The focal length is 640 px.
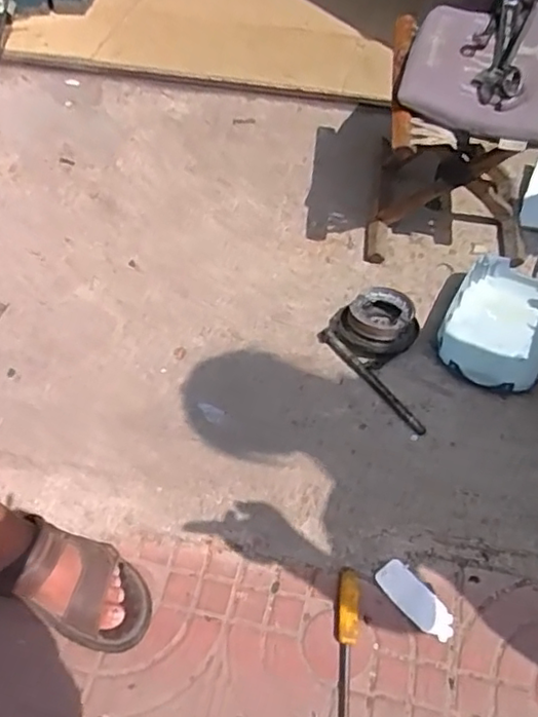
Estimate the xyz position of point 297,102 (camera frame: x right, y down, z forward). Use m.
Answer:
(0.062, -0.548, 1.385)

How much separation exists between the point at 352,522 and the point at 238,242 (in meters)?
0.597

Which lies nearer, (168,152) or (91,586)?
(91,586)

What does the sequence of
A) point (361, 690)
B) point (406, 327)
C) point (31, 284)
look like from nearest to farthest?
point (361, 690)
point (406, 327)
point (31, 284)

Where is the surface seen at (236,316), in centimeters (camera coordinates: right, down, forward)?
(-5.6, -7.2, 112.0)

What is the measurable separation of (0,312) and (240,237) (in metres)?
0.455

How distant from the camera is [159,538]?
2.978ft

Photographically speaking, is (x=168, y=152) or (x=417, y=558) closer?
(x=417, y=558)

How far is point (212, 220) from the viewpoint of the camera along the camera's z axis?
1278mm

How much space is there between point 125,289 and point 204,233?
0.204 m

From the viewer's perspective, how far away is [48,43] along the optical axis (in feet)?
5.165

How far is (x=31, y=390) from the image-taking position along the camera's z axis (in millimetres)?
1025

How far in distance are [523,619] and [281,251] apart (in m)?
0.738

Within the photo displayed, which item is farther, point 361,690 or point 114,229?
point 114,229

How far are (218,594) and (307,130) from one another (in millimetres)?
950

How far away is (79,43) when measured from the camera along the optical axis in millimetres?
1611

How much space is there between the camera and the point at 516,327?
3.525 feet

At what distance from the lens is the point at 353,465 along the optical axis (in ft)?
3.033

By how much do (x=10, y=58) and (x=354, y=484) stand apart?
1.312 meters

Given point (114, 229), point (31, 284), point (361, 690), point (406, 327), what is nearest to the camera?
point (361, 690)

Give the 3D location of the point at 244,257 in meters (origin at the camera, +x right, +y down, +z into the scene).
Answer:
(-0.045, -0.190, 1.213)

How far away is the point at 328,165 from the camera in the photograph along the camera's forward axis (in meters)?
1.293

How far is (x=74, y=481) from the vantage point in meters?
0.938
